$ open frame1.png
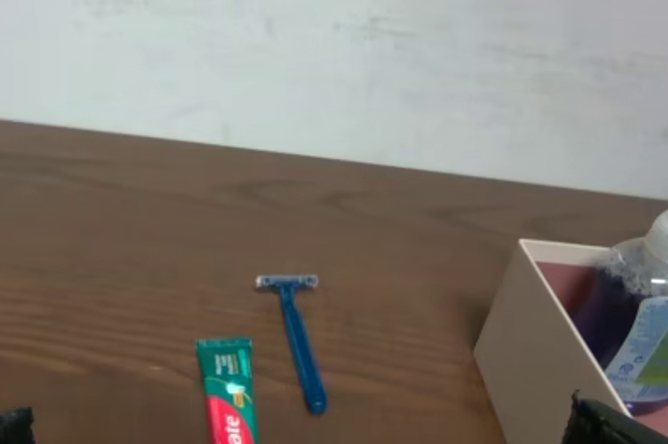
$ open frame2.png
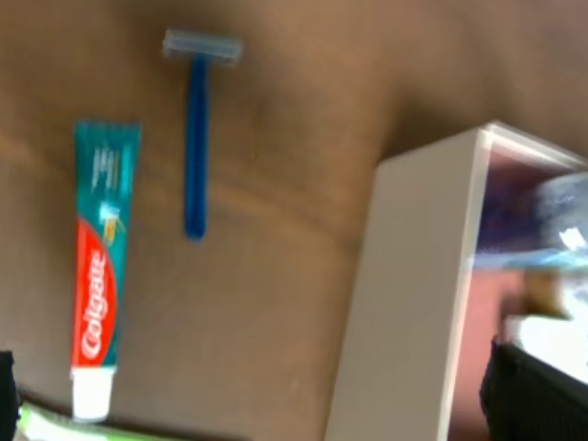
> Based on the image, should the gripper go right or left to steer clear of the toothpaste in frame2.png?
right
